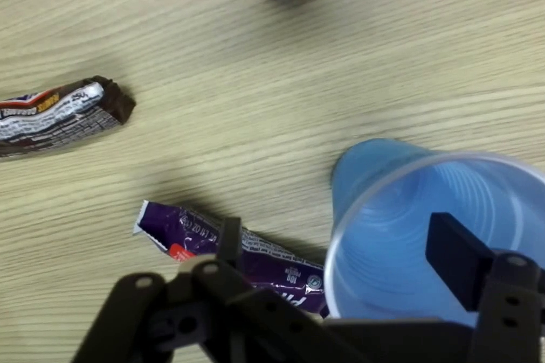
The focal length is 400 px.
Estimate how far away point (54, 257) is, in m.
0.290
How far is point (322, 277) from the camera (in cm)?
25.2
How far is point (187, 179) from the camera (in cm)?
26.5
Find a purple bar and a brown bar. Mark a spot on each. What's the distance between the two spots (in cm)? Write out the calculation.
Purple bar: pixel (275, 270), depth: about 24.8 cm
Brown bar: pixel (30, 121), depth: about 23.1 cm
Offset across the image: about 16.9 cm
Depth offset = 24.8 - 23.1 = 1.7 cm
Straight-line distance = sqrt(offset across the image^2 + depth offset^2) = sqrt(16.9^2 + 1.7^2) = 17.0 cm
